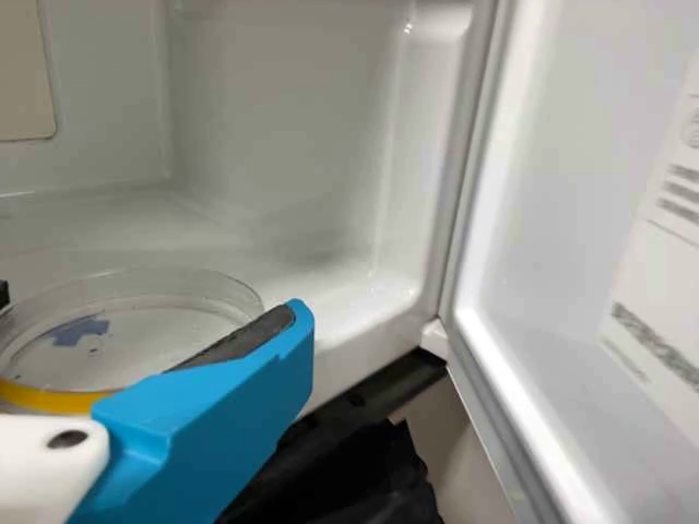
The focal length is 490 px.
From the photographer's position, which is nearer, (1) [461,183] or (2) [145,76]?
(1) [461,183]

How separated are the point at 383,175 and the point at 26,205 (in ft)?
0.723

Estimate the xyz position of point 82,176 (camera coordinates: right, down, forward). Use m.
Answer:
(-0.177, -0.056, 0.329)

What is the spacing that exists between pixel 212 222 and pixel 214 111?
0.231 feet

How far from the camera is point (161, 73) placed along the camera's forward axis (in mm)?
332

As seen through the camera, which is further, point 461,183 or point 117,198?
point 117,198

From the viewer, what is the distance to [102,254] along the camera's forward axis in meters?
0.261

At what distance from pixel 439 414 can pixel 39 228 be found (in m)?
0.248

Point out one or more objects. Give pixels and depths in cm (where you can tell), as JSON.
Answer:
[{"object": "incubator door", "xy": [579, 241]}, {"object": "clear petri dish", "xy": [143, 286]}, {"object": "pale incubator floor", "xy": [350, 311], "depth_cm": 23.2}]

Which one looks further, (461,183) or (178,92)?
(178,92)

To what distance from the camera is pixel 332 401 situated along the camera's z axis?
236mm

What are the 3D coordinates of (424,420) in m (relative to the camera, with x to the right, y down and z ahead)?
(0.042, 0.089, 0.274)

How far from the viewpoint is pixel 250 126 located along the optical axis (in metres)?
0.297

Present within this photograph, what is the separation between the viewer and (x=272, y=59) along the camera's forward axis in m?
0.276

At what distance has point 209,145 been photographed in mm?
324

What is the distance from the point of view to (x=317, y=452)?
223 mm

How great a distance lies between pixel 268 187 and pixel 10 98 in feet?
0.520

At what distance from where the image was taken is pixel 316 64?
26.0 centimetres
